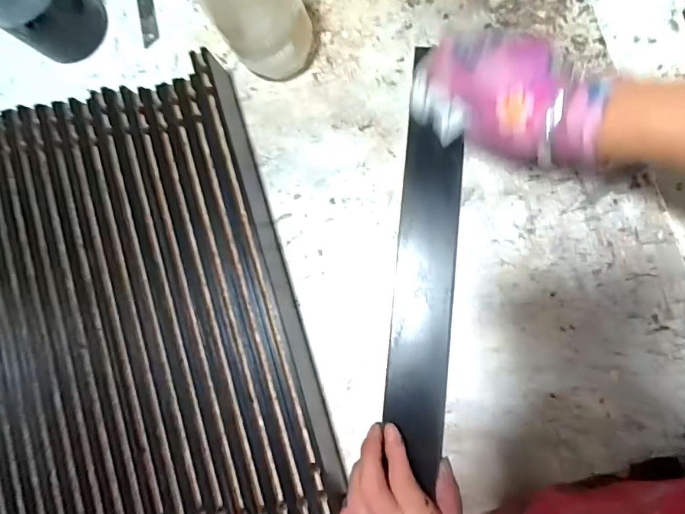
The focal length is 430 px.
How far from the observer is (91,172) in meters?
0.390

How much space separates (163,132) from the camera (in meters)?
0.385

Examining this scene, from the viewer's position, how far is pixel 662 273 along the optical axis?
34.4 centimetres

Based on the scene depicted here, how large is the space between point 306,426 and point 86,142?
0.302m

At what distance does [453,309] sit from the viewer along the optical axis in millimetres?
371

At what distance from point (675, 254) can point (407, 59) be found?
0.976 ft

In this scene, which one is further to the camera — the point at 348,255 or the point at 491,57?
the point at 348,255

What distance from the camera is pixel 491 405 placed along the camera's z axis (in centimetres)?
36.3

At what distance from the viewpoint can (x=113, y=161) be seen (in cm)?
39.1

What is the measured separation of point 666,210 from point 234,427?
1.323 feet

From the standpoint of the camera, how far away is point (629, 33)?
38.6 cm

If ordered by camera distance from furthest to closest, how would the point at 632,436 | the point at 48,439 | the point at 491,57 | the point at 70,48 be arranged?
the point at 70,48 > the point at 48,439 > the point at 632,436 > the point at 491,57

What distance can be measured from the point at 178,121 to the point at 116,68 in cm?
13.6

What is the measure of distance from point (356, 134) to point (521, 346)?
243 mm

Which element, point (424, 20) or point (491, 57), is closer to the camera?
point (491, 57)

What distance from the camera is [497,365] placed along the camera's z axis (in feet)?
1.196

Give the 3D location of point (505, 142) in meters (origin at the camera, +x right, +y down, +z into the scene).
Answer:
(0.120, -0.084, 0.304)

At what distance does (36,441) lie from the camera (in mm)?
380

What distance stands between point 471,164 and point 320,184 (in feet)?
0.462

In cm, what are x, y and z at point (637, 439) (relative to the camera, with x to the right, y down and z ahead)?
(24.2, 14.9, 33.4)

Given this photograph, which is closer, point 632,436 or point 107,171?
point 632,436

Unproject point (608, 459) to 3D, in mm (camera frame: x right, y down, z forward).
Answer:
(219, 166, 337)

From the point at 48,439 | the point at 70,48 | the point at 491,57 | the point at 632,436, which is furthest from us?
the point at 70,48
